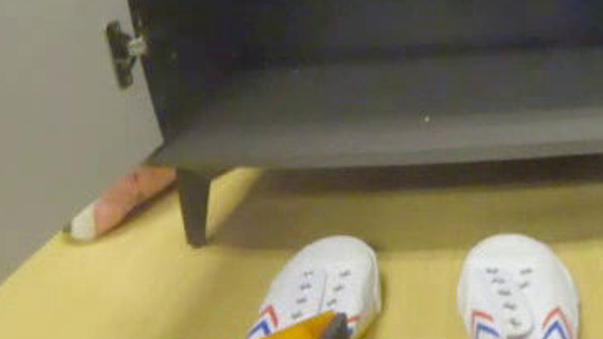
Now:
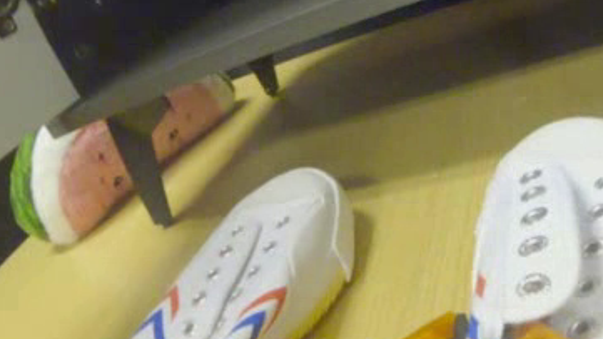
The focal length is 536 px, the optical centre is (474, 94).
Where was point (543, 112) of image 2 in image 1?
[496, 224]
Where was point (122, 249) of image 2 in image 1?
[149, 257]
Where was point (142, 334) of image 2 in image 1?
[258, 332]
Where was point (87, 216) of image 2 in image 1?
[110, 220]
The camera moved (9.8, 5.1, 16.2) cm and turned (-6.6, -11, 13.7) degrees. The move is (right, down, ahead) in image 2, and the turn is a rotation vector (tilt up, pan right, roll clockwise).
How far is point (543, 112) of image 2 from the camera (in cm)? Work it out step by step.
Same point in image 1: (496, 224)
Lens distortion: too large to triangulate
Depth by eye ≈ 32.0 cm
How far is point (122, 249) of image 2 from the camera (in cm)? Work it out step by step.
Same point in image 1: (149, 257)
Lens distortion: too large to triangulate
Depth by eye ≈ 34.3 cm
